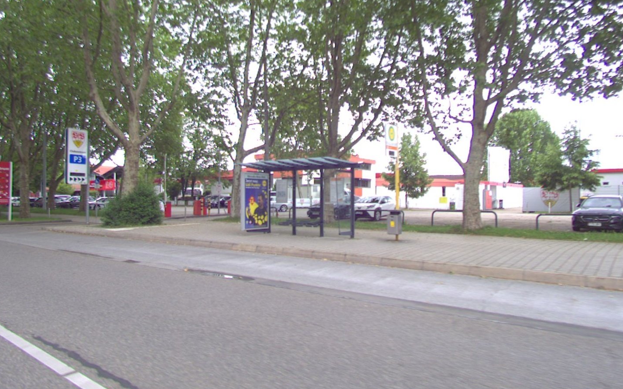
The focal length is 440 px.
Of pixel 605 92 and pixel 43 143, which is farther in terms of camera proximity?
pixel 43 143

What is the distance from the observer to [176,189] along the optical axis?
227 ft

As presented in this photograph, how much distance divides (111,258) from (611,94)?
18320mm

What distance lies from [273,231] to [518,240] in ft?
28.2

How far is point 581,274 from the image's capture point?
7.95m

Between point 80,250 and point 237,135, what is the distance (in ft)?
48.4

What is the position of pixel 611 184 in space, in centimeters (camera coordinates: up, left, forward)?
(78, -2374, 3543)

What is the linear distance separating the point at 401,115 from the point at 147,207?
49.1 feet

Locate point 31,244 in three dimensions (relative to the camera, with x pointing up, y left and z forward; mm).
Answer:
(-1700, 9844, 14984)

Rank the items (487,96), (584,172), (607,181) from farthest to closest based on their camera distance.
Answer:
(607,181)
(584,172)
(487,96)

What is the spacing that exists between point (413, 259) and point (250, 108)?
62.7ft

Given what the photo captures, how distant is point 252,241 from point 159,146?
29606 millimetres

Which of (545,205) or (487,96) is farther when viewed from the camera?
(545,205)

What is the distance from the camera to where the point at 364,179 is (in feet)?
226

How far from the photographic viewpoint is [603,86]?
17.0m

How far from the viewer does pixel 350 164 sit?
13.7m

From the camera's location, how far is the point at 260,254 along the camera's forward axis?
12.1 metres

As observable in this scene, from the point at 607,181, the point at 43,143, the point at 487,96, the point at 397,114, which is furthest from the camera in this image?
the point at 43,143

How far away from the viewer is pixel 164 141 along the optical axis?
1410 inches

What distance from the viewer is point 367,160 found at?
228 ft

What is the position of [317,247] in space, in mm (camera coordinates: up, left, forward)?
(-1405, -149, 11798)

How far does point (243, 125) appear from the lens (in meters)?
26.7
